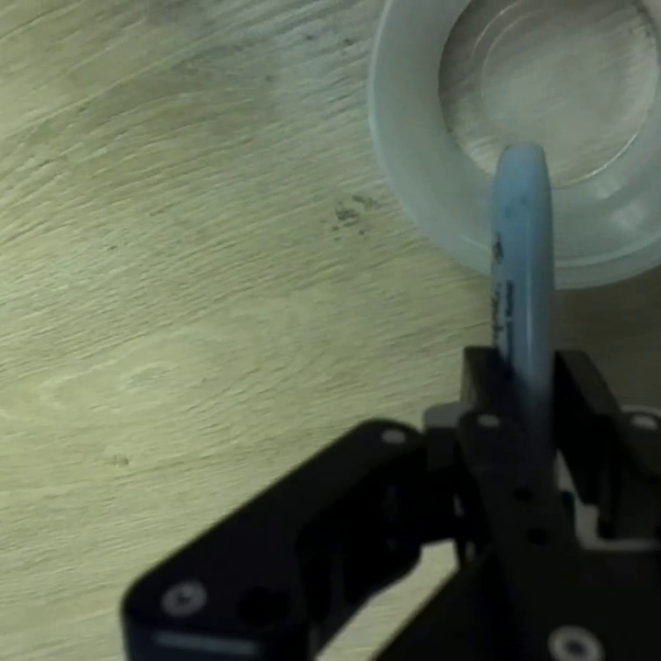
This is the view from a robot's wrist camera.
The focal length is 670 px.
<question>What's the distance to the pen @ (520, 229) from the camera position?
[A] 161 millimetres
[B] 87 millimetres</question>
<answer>[A]</answer>
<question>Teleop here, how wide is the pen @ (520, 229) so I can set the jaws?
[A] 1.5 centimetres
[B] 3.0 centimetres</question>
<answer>[A]</answer>
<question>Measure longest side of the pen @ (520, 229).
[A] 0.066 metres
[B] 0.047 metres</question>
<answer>[A]</answer>
